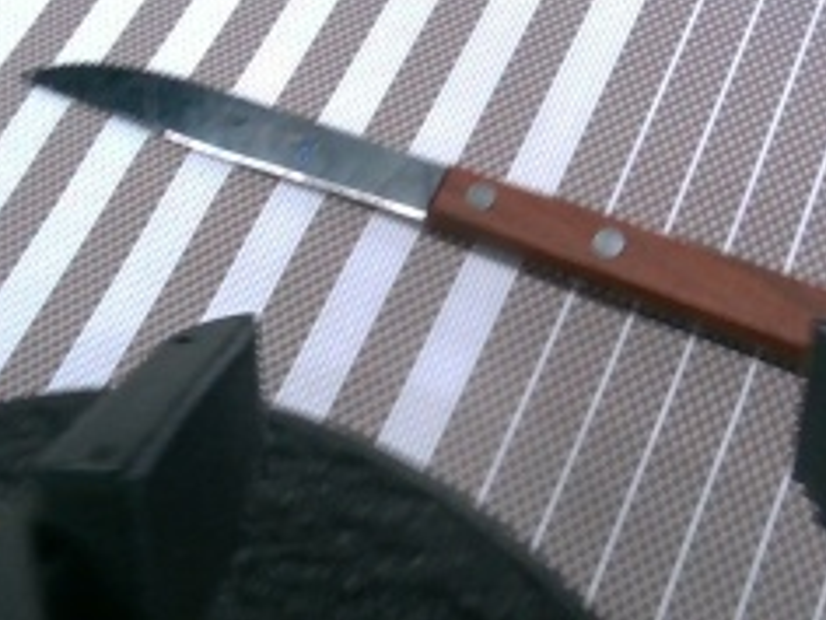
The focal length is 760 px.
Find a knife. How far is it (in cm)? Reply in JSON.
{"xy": [687, 281], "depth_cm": 14.6}
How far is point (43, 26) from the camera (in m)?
0.188
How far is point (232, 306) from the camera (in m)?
0.161
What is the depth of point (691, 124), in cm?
17.0
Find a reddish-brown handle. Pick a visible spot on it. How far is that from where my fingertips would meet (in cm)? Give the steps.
Where the fingertips would meet: pixel (520, 359), depth: about 11.2 cm
Reddish-brown handle: pixel (754, 306), depth: about 14.4 cm
Forward = object depth - fingertip depth = 14.4 - 11.2 = 3.2 cm
Right of the fingertips: about 4.7 cm
Down from the fingertips: about -0.8 cm
Distance = sqrt(forward^2 + right^2 + down^2) = sqrt(3.2^2 + 4.7^2 + (-0.8)^2) = 5.7 cm
